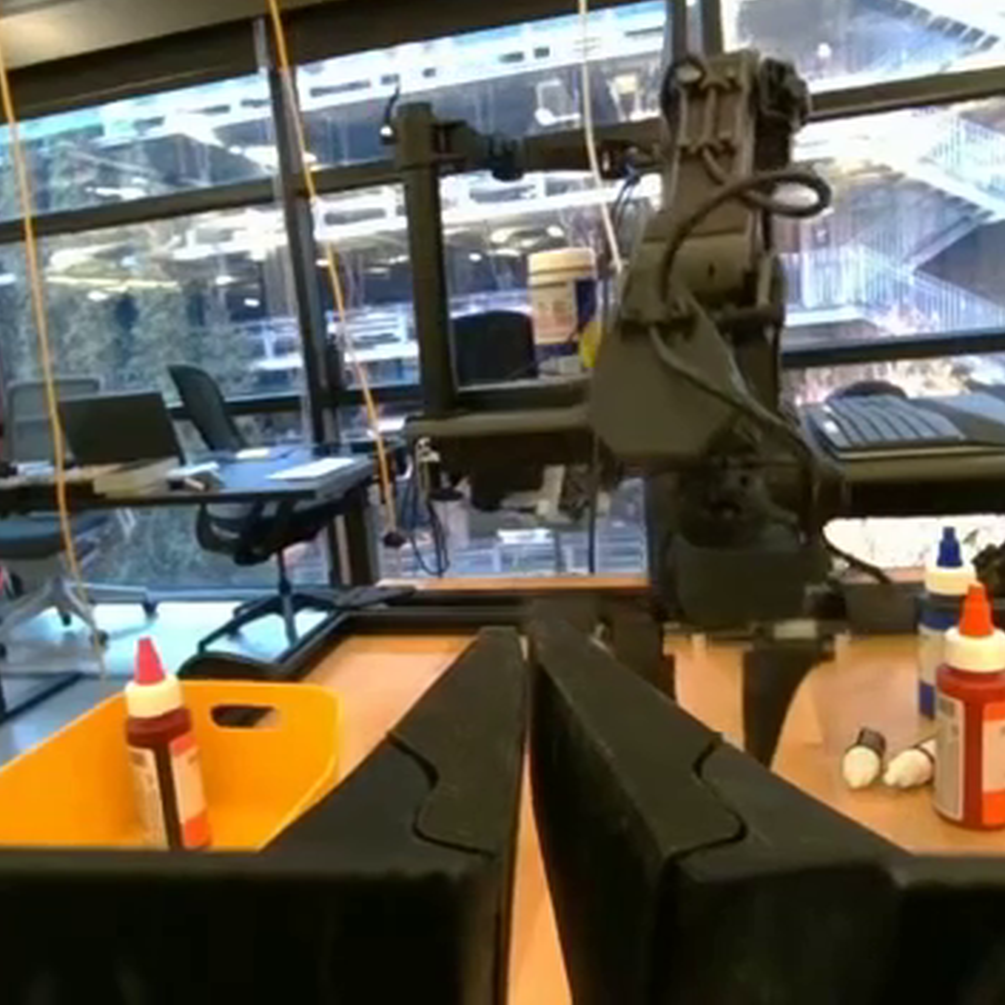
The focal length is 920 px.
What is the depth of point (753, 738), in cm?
44.9
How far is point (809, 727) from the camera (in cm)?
57.2
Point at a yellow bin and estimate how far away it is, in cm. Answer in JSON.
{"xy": [52, 804], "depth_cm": 46.1}
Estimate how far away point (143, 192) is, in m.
3.494
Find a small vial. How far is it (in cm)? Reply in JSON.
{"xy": [864, 761], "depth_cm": 50.0}
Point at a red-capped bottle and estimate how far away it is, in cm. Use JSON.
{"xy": [160, 738], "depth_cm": 48.0}
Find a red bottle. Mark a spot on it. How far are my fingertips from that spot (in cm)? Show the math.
Where the fingertips would meet: at (528, 661), depth ≈ 11.0 cm
Red bottle: at (977, 681), depth ≈ 43.4 cm
Forward = object depth - fingertip depth = 43.4 - 11.0 = 32.4 cm
Right of the fingertips ≈ 24.3 cm
Down from the fingertips ≈ 6.7 cm
Straight-line distance = sqrt(forward^2 + right^2 + down^2) = sqrt(32.4^2 + 24.3^2 + 6.7^2) = 41.1 cm
